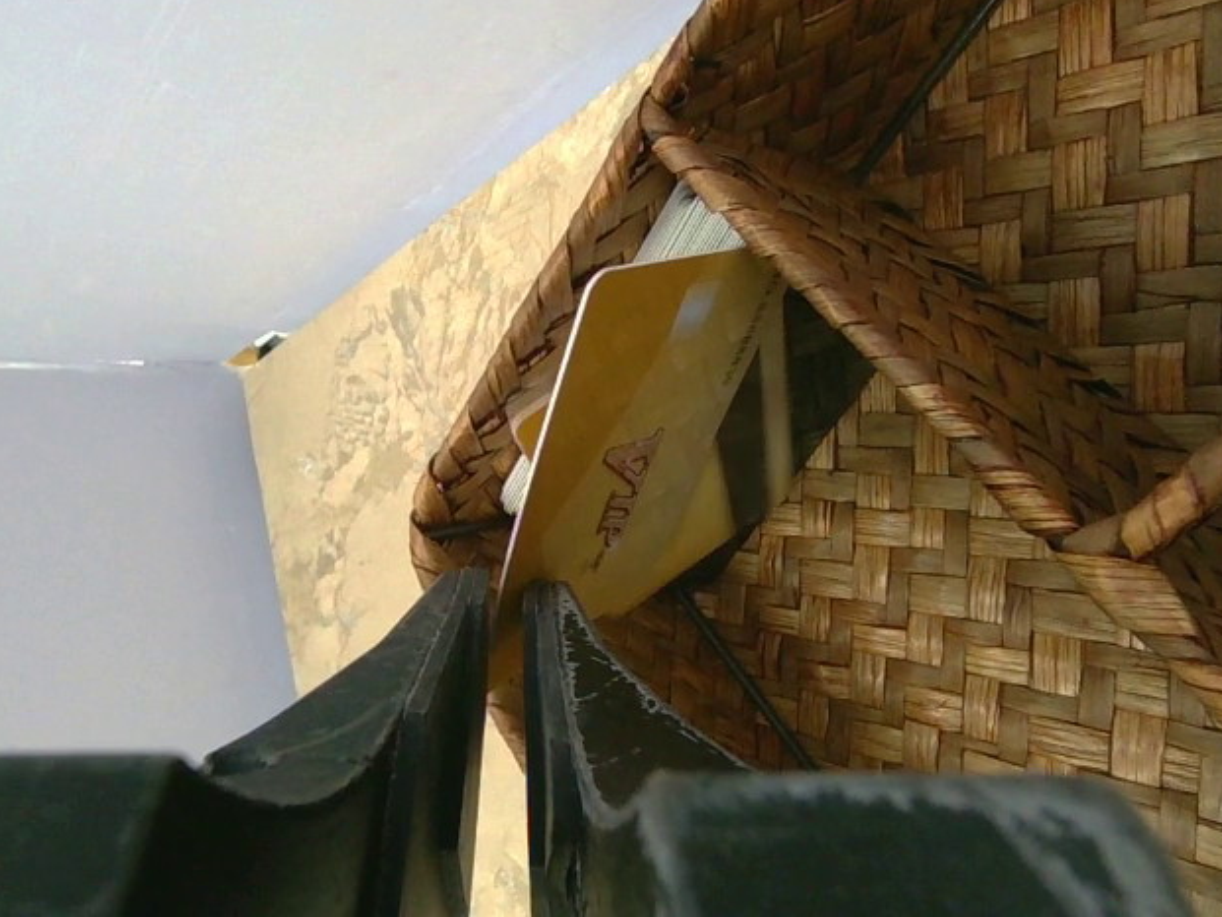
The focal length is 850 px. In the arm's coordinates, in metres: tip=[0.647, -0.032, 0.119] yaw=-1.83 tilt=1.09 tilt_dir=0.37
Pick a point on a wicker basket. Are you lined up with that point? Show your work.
Wicker basket: pixel (1045, 587)
Spot straight below the gripper: (796, 540)
Offset right in the picture ~ 0.055 m
Offset up in the picture ~ -0.003 m
Picture right, in the arm's axes = (cos(yaw), sin(yaw)) = (cos(-1.83), sin(-1.83)) = (-0.256, -0.967)
Picture up, in the arm's axes = (-sin(yaw), cos(yaw)) = (0.967, -0.256)
Move = offset right * picture right + offset up * picture up = 0.055 * (-0.256, -0.967) + (-0.003) * (0.967, -0.256) = (-0.017, -0.052) m
Target = tip + move = (0.647, -0.032) + (-0.017, -0.052) = (0.630, -0.084) m
Length of the move = sqrt((-0.017)**2 + (-0.052)**2) = 0.055 m
Lined up (within 0.02 m)? 0.055 >= 0.02, so no
